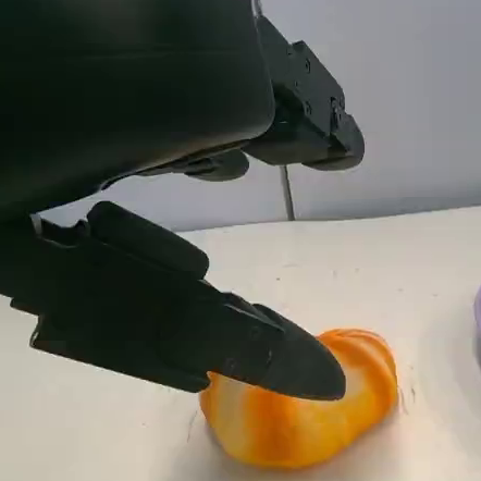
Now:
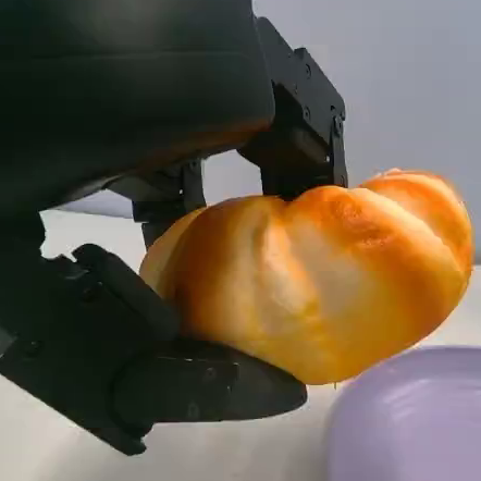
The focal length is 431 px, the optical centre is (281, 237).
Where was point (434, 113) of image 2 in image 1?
out of view
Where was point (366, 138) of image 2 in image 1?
[443, 105]
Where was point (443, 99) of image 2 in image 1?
out of view
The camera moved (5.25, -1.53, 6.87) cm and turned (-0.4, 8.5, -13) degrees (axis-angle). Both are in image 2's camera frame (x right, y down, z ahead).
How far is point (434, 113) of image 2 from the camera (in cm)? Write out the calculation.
In image 1: out of view, so can't triangulate
Depth ≈ 39.9 cm
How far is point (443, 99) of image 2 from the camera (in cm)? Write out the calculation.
In image 1: out of view, so can't triangulate
Depth ≈ 39.2 cm
